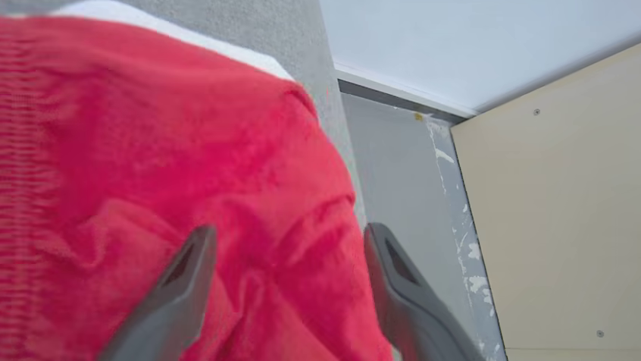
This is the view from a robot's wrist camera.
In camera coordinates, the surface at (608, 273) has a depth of 0.645 m.
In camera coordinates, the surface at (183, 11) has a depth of 0.174 m.
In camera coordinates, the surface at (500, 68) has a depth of 0.763 m.
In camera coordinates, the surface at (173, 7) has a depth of 0.171 m.
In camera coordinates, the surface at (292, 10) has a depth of 0.240 m.
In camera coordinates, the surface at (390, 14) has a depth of 0.579 m.
